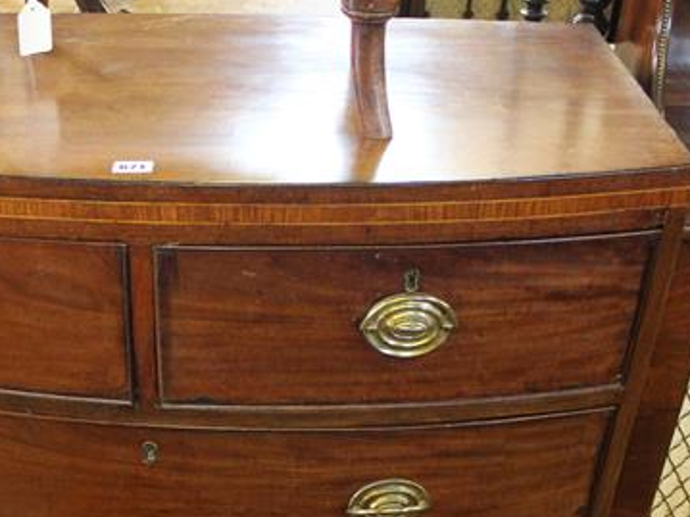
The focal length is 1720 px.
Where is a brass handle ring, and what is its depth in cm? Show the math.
Pixel: (408, 325)
Opposite edges: (360, 329), (454, 320)
Span in the image = √((454 - 360)² + (329 - 320)²) = 94 px
Real span ≈ 8.6 cm
Distance = focal length × real span / span in the image = 1720 × 8.6 / 94 = 157.4 cm
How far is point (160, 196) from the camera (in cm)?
149.9
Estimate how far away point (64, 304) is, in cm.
157.5
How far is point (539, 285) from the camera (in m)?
1.547
